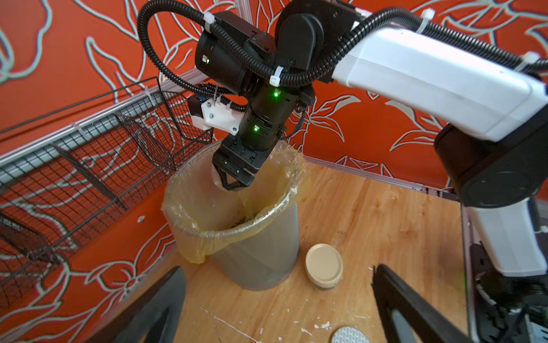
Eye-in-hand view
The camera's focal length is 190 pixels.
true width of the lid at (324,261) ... 78 millimeters
